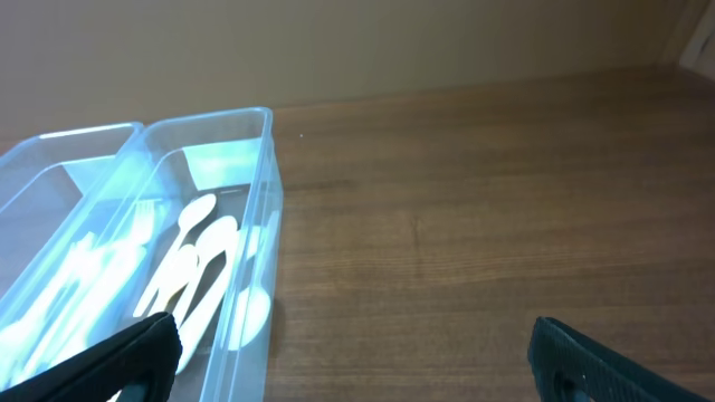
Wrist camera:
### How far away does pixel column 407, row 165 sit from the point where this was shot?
It's 43.3 cm away.

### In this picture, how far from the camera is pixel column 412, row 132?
Somewhere near 49.1 cm.

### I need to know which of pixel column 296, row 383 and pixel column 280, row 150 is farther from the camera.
My answer is pixel column 280, row 150.

